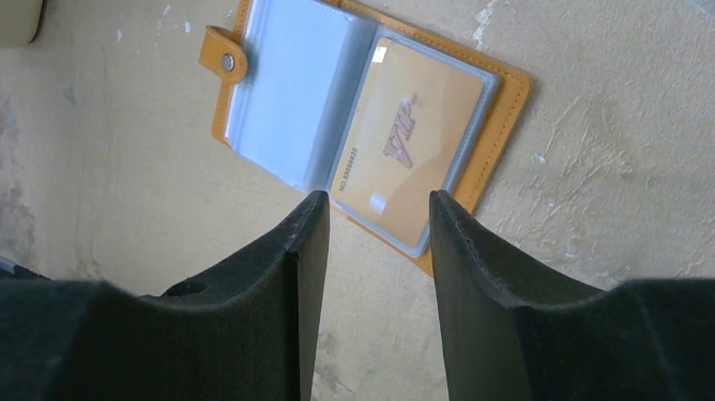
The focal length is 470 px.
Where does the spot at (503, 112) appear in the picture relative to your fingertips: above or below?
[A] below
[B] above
[B]
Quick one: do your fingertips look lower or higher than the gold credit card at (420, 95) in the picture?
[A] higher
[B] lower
[B]
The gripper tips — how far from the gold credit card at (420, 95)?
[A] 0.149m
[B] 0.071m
[B]
